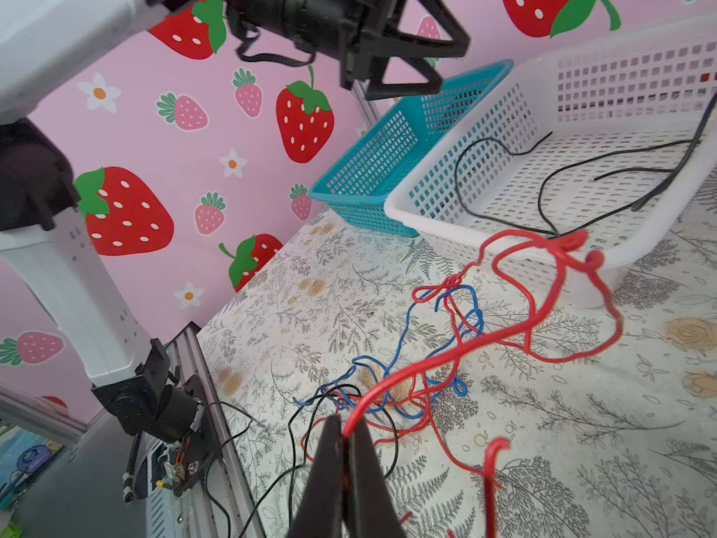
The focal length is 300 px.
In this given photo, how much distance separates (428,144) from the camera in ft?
2.28

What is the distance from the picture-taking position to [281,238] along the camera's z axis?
813 millimetres

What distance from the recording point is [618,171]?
363mm

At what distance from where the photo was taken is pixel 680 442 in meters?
0.21

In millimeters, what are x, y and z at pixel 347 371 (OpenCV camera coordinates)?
(-14, 121, 383)

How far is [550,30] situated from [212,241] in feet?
2.50

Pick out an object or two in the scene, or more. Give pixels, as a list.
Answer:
- red strand (433, 362)

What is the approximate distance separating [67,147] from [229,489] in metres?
0.62

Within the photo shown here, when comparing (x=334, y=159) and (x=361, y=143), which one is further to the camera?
(x=334, y=159)

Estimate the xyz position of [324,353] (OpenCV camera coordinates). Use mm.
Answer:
(-49, 112, 428)

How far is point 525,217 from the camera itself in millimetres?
392

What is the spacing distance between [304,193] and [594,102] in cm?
62.3

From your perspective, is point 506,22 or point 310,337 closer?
point 310,337

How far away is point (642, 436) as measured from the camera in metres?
0.22

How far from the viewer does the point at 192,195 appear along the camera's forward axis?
66.8 centimetres

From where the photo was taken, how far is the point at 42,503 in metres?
0.53

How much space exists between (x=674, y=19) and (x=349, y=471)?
531 millimetres

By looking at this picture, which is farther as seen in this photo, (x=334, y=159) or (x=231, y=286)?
(x=334, y=159)
